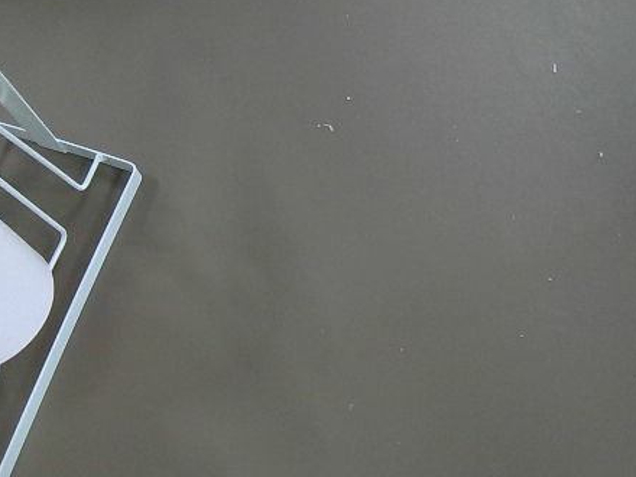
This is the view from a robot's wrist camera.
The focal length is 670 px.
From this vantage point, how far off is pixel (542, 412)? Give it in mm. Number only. 387
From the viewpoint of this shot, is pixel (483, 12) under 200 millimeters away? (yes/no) No.
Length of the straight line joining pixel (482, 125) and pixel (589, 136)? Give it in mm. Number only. 72
